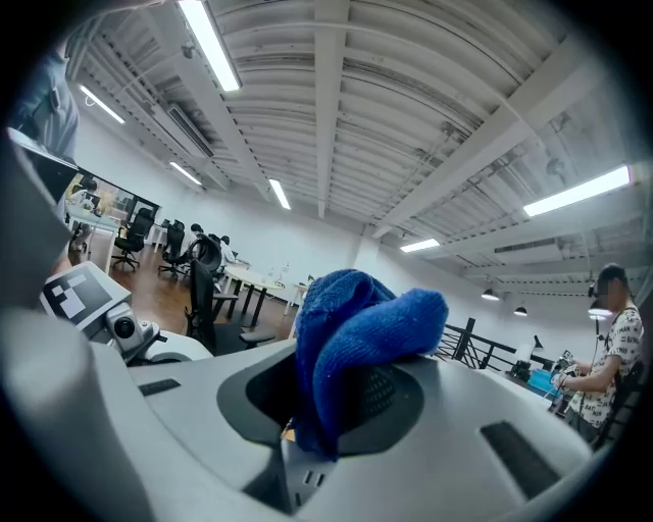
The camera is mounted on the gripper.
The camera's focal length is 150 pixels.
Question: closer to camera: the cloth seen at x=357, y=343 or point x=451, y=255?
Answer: cloth seen at x=357, y=343

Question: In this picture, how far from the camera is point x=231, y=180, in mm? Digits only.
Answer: 4118

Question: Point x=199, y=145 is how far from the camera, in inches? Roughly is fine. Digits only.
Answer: 81

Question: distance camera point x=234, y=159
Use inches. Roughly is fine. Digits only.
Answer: 116

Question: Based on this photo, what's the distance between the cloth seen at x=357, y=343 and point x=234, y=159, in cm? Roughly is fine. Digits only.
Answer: 433

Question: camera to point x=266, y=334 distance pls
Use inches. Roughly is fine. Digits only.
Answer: 35

